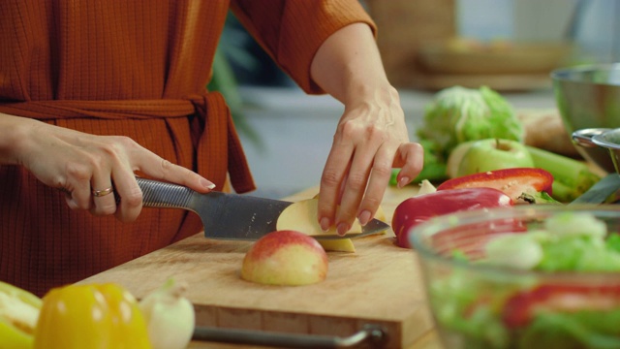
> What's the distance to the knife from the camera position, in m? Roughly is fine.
Approximately 1.3 meters.
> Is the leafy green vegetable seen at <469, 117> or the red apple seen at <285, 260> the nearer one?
The red apple.
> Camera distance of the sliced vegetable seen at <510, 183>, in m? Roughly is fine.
Approximately 1.4 meters.
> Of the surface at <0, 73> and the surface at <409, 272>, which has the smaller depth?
The surface at <409, 272>.
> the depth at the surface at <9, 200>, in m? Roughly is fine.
Approximately 1.4 meters.
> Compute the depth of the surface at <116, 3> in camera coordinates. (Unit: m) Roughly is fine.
Approximately 1.4 meters.
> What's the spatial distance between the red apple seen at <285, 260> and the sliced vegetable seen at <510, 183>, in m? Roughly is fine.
Approximately 0.3 meters.
